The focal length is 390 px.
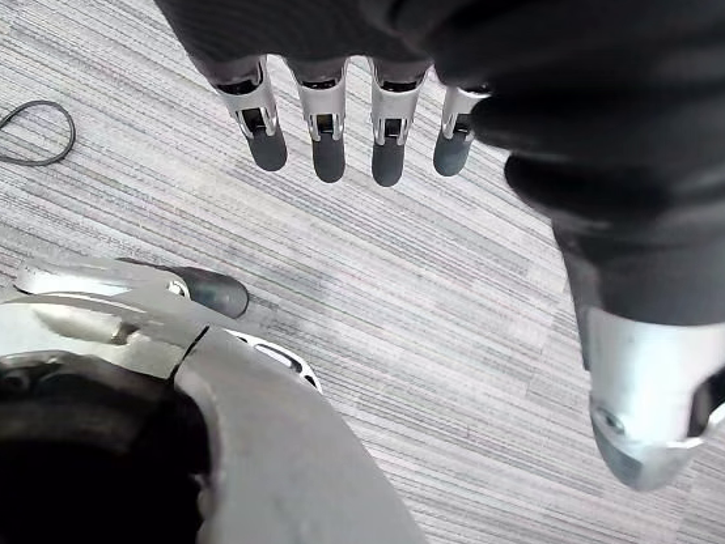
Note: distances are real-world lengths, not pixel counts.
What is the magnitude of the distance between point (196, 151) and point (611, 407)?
597mm

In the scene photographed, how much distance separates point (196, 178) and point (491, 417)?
61.0cm

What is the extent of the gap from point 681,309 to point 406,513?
3.91 inches

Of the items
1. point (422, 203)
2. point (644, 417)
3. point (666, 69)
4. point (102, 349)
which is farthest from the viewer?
point (422, 203)

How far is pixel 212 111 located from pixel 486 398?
2.061ft

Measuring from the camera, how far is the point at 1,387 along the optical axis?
0.12m

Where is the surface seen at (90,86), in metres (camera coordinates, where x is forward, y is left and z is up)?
(0.538, 0.360, 0.246)

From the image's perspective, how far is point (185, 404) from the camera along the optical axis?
0.419ft

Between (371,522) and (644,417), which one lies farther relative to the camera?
(371,522)

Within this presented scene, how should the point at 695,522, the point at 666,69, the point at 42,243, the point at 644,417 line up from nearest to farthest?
the point at 666,69 → the point at 644,417 → the point at 42,243 → the point at 695,522

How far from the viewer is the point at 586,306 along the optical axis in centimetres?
7.6

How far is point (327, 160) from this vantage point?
18.4 cm

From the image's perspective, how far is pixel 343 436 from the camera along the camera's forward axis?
0.14 m

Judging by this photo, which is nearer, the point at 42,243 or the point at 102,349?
the point at 102,349

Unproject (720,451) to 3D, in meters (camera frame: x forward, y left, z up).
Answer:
(0.835, -0.779, -0.391)

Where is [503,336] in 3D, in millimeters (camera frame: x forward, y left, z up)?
(691, -249, -115)

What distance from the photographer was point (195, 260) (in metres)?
0.57

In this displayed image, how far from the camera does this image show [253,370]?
0.476ft

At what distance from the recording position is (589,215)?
0.06 meters

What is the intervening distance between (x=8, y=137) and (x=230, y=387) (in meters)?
0.60

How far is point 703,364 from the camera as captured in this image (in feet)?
0.23

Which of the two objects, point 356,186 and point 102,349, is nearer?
point 102,349

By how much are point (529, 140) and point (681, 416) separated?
62 mm
